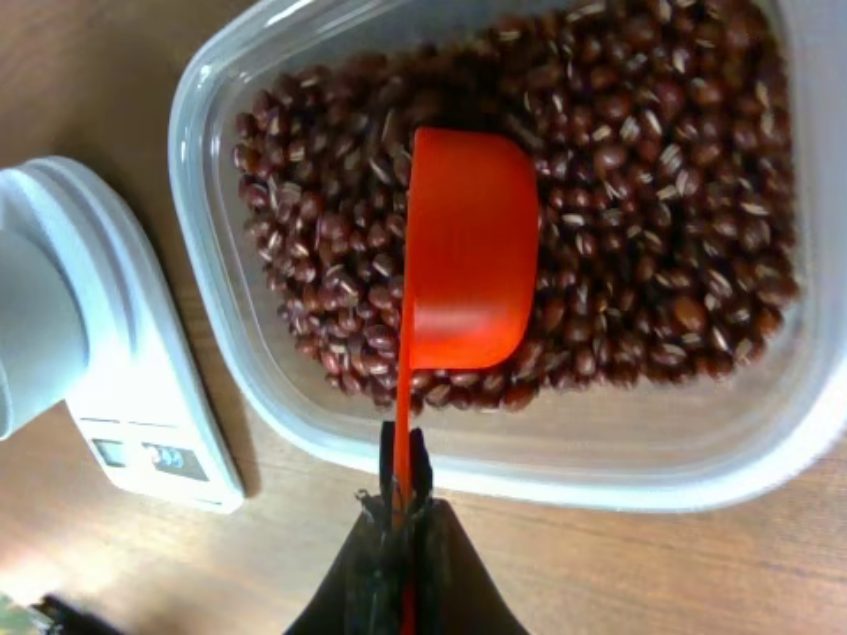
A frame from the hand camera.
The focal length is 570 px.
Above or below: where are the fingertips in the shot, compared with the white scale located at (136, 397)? In the shot, the fingertips are below the white scale located at (136, 397).
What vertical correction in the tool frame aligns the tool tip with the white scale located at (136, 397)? It's 114 mm down in the gripper's frame.
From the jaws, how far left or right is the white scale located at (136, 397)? Close to 168 mm to the left.
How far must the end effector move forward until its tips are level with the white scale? 215 mm along the approach axis.
